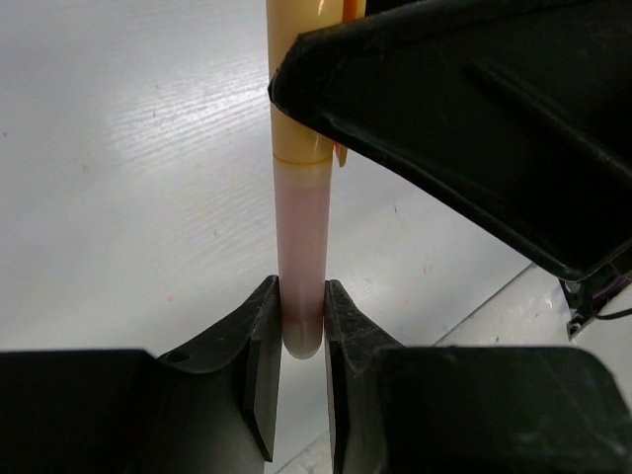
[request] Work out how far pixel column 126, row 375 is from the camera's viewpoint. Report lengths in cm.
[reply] 3.3
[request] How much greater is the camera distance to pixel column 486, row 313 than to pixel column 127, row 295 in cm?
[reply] 14.8
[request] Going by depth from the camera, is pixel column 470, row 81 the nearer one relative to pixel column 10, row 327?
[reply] Yep.
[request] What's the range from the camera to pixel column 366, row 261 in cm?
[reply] 34.6
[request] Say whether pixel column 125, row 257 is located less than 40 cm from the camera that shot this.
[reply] Yep.
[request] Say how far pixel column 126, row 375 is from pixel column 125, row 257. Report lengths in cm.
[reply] 25.4
